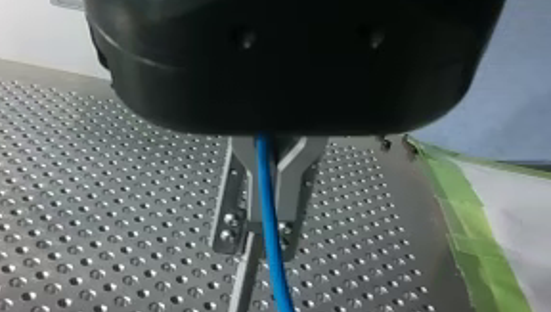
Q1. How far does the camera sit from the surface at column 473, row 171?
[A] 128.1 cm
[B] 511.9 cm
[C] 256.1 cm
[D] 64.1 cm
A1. [D] 64.1 cm

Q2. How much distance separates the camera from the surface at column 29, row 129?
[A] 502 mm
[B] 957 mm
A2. [A] 502 mm

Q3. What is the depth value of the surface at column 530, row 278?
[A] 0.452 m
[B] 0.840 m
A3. [A] 0.452 m

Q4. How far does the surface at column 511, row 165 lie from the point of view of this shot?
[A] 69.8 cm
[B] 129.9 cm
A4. [A] 69.8 cm

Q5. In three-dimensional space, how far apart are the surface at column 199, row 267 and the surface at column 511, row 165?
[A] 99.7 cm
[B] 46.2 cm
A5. [B] 46.2 cm

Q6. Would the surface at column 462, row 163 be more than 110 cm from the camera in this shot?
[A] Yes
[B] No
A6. [B] No

